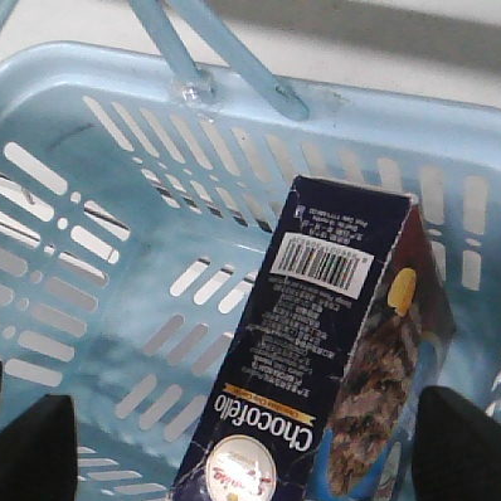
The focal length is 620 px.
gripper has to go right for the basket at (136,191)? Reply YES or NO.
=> NO
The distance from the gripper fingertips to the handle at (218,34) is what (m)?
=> roughly 0.134 m
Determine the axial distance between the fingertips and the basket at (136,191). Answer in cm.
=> roughly 27.0 cm
